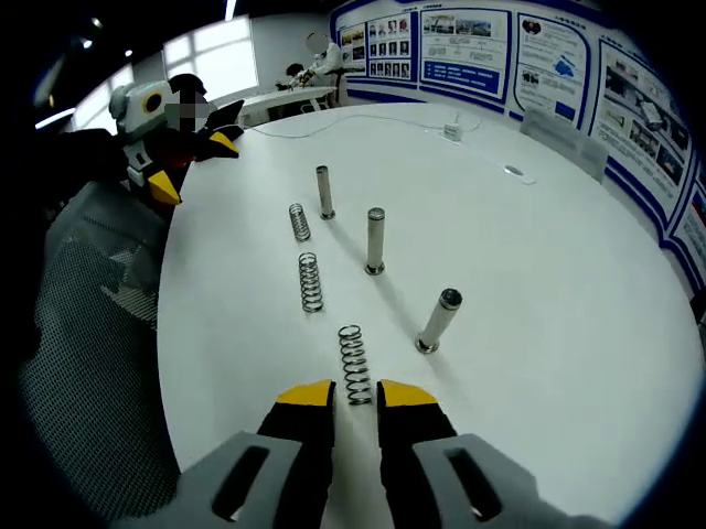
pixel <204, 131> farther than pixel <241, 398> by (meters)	0.075
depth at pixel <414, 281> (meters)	0.187
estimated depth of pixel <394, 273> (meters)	0.193
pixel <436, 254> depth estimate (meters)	0.206
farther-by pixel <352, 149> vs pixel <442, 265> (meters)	0.189
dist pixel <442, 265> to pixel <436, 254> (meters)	0.014
